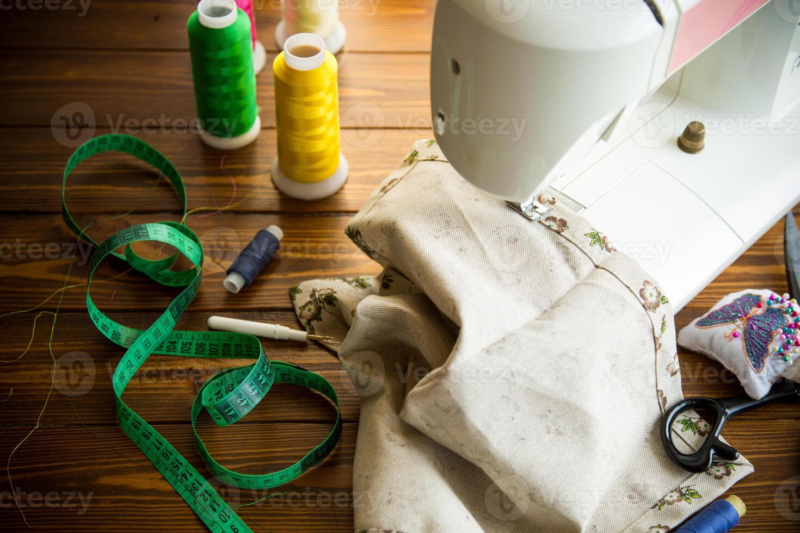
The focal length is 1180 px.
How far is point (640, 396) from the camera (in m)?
0.694
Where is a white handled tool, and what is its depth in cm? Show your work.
Location: (264, 330)
Edge pixels: (208, 320), (336, 343)
Span in the image = √((336 − 208)² + (343 − 320)²) = 130 px
True span ≈ 8.6 cm
Distance = focal length × true span ÷ span in the image = 1180 × 8.6 ÷ 130 = 78.1 cm
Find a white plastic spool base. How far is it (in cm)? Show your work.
Location: (311, 187)
Edge pixels: (275, 185), (346, 180)
Span in the image = √((346 − 275)² + (185 − 180)²) = 71 px
True span ≈ 5.2 cm
Distance = focal length × true span ÷ span in the image = 1180 × 5.2 ÷ 71 = 86.4 cm
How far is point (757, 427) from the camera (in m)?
0.754
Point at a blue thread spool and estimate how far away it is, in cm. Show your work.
Location: (253, 259)
Edge pixels: (228, 290), (279, 228)
Span in the image = √((279 − 228)² + (290 − 228)²) = 80 px
True span ≈ 5.5 cm
Distance = focal length × true span ÷ span in the image = 1180 × 5.5 ÷ 80 = 81.1 cm
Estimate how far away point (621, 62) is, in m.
0.585
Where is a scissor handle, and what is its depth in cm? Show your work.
Location: (707, 445)
Edge pixels: (688, 398), (707, 469)
Span in the image = √((707 − 688)² + (469 − 398)²) = 73 px
True span ≈ 4.4 cm
Distance = focal length × true span ÷ span in the image = 1180 × 4.4 ÷ 73 = 71.1 cm
